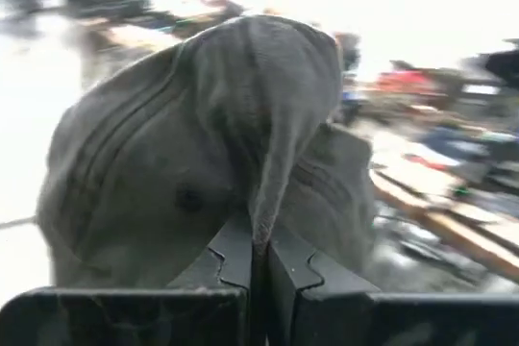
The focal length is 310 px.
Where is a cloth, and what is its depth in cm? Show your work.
Location: (197, 138)
Opposite edges: (47, 163), (361, 140)
Apparent size = sqrt((361 - 47)**2 + (163 - 140)**2) = 315 px
Actual size ~ 12.5 cm
Distance from the camera = focal length * actual size / apparent size = 310 * 12.5 / 315 = 12.3 cm
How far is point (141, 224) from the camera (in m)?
0.117
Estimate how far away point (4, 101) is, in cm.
291.6
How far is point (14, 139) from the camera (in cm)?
242.5
